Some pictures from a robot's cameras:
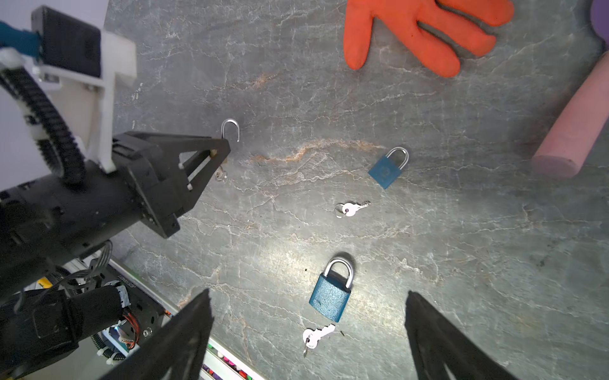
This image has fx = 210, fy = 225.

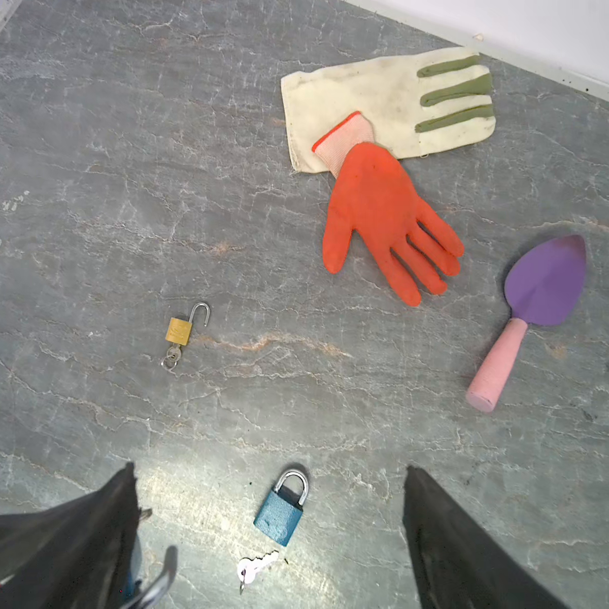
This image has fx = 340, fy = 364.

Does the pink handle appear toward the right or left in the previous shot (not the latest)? Right.
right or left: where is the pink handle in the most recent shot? Right.
